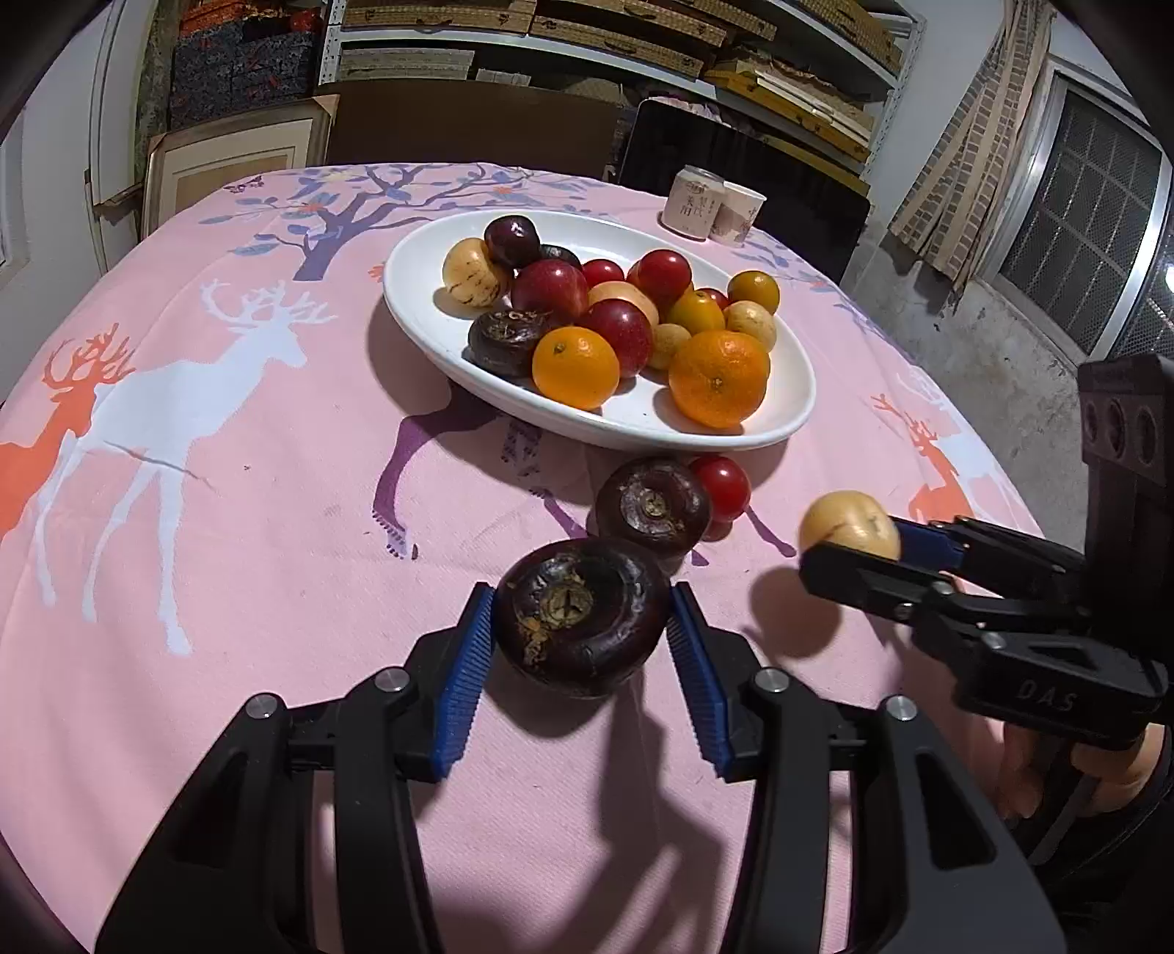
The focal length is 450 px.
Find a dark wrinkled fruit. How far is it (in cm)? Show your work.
Location: (580, 610)
Edge pixels: (507, 571), (653, 647)
Size in pixels = sqrt((653 - 507)^2 + (647 - 571)^2) = 165 px
Physical size: about 4.2 cm
Distance from the camera = focal length * physical size / size in pixels = 450 * 4.2 / 165 = 11.5 cm
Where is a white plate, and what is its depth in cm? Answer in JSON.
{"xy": [792, 392], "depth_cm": 23.3}
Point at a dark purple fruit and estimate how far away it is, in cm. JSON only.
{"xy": [511, 236], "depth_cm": 20.6}
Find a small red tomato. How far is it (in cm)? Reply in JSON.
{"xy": [727, 485], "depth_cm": 16.9}
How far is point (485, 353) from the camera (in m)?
0.19
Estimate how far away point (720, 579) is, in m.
0.17
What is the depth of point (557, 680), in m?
0.10
